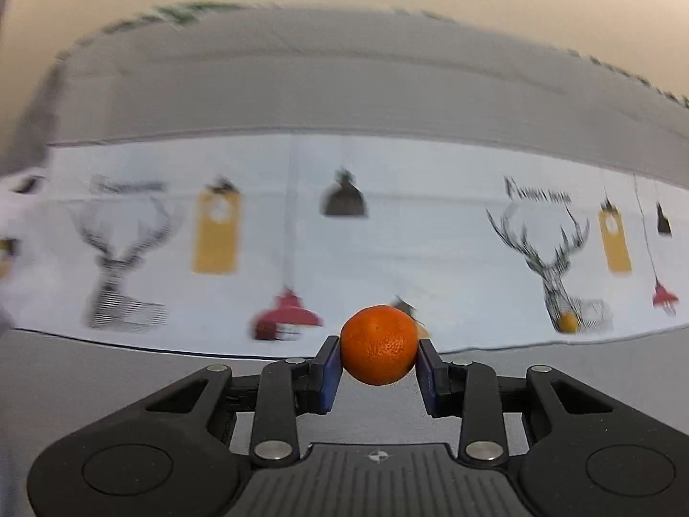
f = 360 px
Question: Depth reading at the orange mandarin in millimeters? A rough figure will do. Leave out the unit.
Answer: 129

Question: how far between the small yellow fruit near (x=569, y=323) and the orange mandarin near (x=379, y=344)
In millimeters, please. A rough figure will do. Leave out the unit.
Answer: 411

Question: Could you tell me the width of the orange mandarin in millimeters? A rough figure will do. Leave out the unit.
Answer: 29

